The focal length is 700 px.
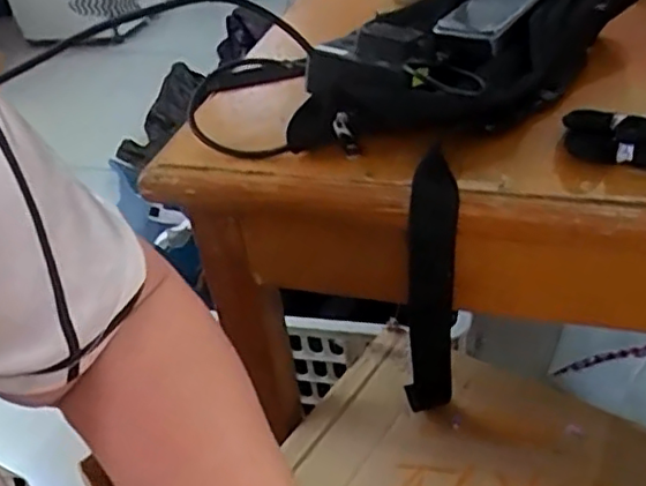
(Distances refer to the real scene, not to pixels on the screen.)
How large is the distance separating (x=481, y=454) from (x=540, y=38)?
34.5 centimetres

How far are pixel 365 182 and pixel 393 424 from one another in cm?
27.8

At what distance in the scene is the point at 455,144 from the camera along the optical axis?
46.8 centimetres

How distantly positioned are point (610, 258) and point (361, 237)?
161 millimetres

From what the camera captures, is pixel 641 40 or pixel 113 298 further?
pixel 641 40

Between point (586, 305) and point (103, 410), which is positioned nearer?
point (103, 410)

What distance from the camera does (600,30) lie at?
0.560m

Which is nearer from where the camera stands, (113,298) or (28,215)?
(28,215)

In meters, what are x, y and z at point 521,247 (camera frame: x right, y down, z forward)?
(0.124, 0.003, 0.434)

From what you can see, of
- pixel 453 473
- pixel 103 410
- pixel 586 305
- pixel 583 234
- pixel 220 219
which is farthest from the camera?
pixel 453 473

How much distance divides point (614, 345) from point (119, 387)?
30.08 inches

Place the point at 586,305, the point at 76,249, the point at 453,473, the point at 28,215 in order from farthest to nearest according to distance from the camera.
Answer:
the point at 453,473 → the point at 586,305 → the point at 76,249 → the point at 28,215

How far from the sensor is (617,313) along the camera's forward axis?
0.477m

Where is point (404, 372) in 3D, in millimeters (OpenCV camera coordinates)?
(81, 129, 698)

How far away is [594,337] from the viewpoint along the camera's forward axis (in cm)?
90.7

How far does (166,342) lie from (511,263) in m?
0.237

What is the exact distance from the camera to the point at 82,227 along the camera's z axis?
0.936 ft

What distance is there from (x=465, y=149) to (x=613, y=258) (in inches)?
4.61

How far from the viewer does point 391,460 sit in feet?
2.026

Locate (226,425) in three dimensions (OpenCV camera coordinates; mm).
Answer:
(-40, 76, 293)

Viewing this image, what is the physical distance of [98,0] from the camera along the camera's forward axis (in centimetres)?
210.8

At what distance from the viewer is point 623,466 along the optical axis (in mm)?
573

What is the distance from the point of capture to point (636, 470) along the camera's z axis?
0.568 meters
